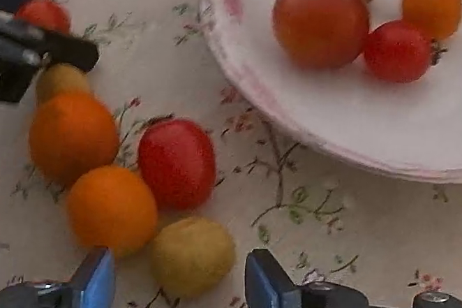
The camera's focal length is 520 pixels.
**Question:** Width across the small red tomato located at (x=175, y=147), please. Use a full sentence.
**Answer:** The small red tomato located at (x=175, y=147) has a width of 1.1 in.

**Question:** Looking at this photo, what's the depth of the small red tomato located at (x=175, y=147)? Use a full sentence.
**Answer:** From the viewpoint of this photo, the small red tomato located at (x=175, y=147) is 7.5 in away.

